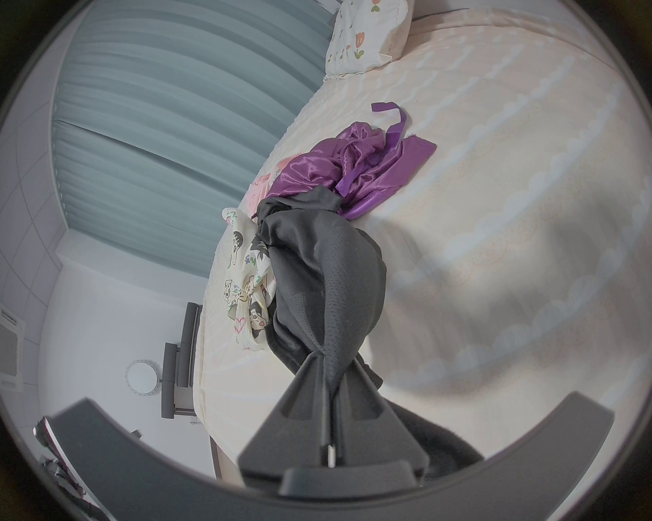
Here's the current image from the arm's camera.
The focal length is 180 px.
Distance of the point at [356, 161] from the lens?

19 cm

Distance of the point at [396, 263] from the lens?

15 cm

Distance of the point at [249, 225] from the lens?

25 cm

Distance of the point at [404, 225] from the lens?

16 cm

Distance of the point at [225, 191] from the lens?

144 cm

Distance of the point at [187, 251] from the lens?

197 cm

